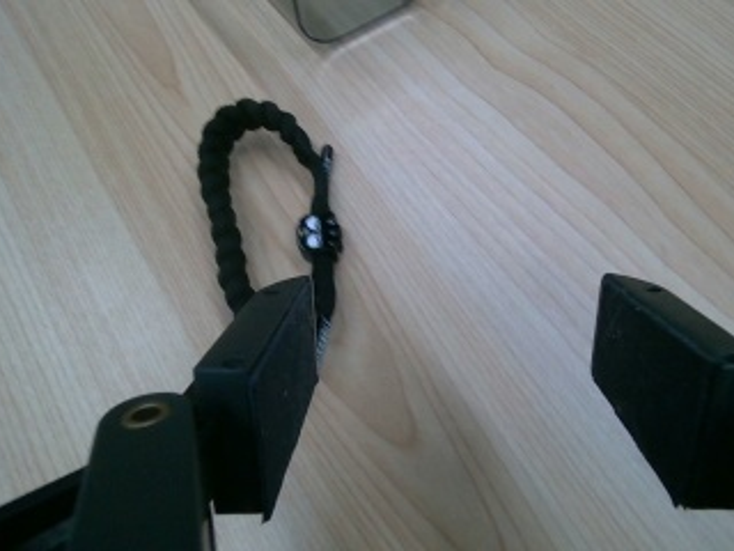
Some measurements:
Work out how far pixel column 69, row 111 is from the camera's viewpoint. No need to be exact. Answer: 19 cm
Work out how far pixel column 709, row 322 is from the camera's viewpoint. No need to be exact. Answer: 7 cm
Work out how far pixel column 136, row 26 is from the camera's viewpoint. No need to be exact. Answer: 21 cm
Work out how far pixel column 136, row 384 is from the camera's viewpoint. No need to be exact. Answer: 15 cm
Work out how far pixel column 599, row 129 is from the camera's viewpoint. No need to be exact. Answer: 18 cm
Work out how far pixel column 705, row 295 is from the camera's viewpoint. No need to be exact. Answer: 15 cm
